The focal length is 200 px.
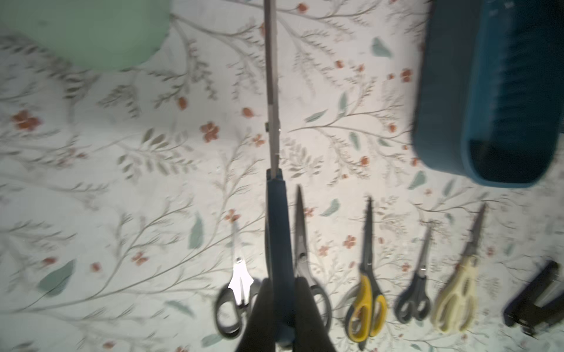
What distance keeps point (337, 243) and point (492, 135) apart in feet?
0.87

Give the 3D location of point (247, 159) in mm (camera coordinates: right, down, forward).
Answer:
(-33, -15, 195)

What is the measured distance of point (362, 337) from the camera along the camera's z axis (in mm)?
244

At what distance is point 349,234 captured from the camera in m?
0.24

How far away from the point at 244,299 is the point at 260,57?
0.756ft

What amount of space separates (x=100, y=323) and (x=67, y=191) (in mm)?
114

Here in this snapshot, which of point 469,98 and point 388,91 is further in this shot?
point 388,91

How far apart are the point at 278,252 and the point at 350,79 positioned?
0.20 metres

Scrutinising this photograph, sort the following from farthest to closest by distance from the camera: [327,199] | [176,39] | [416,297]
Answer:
1. [416,297]
2. [327,199]
3. [176,39]

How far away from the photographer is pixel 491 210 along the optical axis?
309 millimetres

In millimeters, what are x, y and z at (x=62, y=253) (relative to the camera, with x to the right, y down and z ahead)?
(-180, 60, 162)

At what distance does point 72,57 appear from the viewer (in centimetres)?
14.7

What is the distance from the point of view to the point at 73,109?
0.15m

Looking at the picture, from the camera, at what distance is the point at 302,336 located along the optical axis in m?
0.06

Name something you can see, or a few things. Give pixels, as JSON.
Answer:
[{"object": "blue-handled scissors", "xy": [276, 213]}]

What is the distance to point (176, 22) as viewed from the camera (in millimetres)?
164

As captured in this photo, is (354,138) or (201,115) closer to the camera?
(201,115)

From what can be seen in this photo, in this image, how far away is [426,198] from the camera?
267 millimetres
